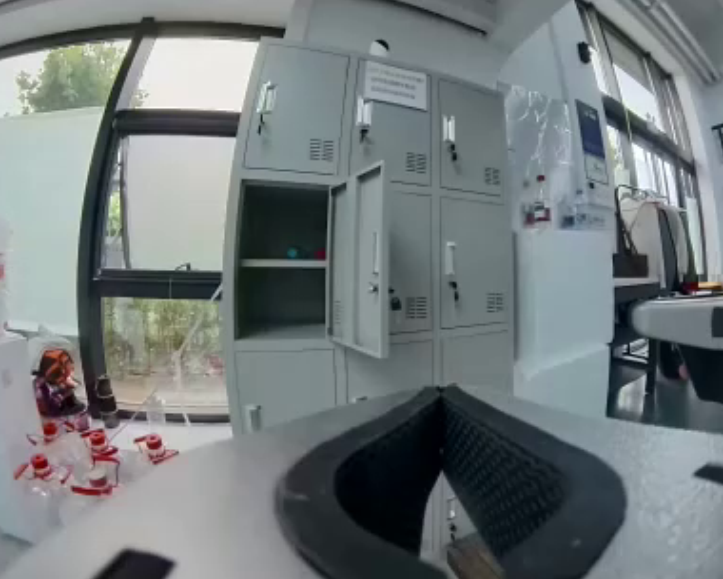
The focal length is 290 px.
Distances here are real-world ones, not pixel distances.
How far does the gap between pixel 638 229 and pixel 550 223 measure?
1.56 m

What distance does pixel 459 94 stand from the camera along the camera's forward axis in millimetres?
844

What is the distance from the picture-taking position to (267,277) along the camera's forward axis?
3.781 ft

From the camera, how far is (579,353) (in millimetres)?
922

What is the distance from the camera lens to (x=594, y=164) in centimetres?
153.9

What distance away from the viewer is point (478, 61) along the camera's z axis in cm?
133.9

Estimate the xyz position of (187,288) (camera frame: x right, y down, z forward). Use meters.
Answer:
(-0.860, 0.012, 1.389)

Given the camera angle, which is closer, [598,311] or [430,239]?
[430,239]

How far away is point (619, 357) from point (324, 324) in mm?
1943

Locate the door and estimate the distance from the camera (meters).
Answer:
(364,258), 0.656 meters

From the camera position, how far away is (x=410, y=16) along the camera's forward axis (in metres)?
1.24

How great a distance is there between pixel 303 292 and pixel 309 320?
13.2 centimetres

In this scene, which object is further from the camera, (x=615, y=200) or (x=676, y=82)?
(x=676, y=82)

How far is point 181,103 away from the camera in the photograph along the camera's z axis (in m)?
1.38

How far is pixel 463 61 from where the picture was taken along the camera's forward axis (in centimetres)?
131.8

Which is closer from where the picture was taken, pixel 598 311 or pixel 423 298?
pixel 423 298

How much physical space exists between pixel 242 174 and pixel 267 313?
1.898ft

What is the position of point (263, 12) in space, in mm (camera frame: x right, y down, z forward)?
(-679, -1557, 1248)
